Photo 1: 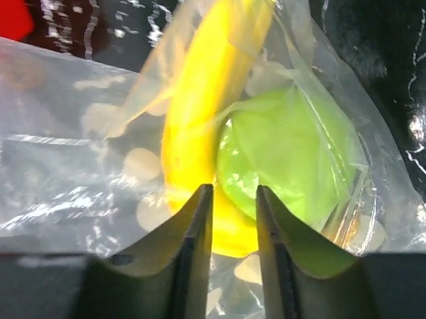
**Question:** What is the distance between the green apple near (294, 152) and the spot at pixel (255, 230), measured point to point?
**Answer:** It's about 0.057 m.

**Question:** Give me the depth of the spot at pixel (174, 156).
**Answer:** I'd say 0.214 m.

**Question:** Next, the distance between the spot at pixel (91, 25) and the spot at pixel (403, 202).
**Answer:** About 0.281 m, straight-line.

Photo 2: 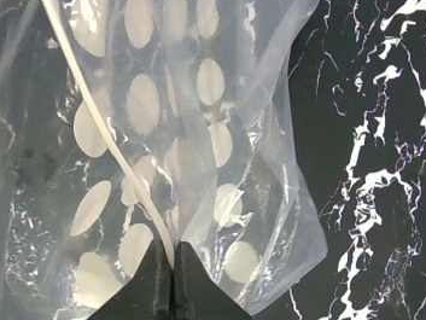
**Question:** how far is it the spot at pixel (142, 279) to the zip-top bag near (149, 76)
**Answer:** Somewhere around 0.213 m.

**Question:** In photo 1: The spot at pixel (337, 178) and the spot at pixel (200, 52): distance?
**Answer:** Looks like 0.102 m.

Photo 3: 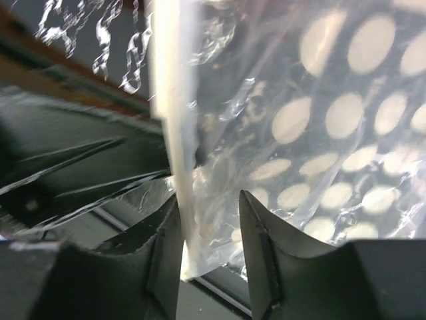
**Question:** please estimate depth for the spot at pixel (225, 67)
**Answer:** 0.280 m.

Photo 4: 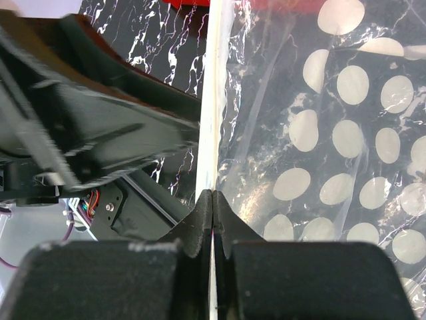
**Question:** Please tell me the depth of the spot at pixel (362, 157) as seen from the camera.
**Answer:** Roughly 0.258 m.

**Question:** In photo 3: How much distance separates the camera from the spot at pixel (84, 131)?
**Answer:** The depth is 0.093 m.

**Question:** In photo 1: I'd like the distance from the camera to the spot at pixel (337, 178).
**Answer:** Somewhere near 0.191 m.

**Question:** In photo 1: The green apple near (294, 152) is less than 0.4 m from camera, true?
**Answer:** yes

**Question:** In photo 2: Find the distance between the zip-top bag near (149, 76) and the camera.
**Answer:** Depth: 0.302 m.

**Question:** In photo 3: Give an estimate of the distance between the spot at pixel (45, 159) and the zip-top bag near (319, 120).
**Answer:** 0.236 m or so.

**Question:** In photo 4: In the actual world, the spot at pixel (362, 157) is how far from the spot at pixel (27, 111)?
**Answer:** Somewhere around 0.275 m.

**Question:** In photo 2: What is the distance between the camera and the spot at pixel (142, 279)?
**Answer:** Its depth is about 0.106 m.

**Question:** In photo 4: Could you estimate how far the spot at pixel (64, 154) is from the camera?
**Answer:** It's 0.147 m away.

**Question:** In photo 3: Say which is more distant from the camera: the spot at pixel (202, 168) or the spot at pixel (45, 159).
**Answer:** The spot at pixel (202, 168) is more distant.

